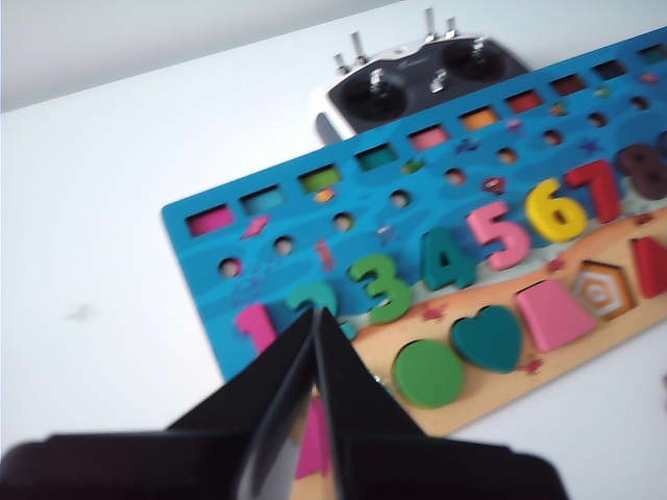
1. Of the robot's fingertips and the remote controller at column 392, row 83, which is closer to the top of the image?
The remote controller at column 392, row 83 is nearer the top of the image than the robot's fingertips.
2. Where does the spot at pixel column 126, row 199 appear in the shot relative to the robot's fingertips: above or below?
In the shot, the spot at pixel column 126, row 199 is above the robot's fingertips.
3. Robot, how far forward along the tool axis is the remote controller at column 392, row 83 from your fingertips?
Approx. 25.8cm.
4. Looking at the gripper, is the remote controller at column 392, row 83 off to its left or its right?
Going by the photo, right.
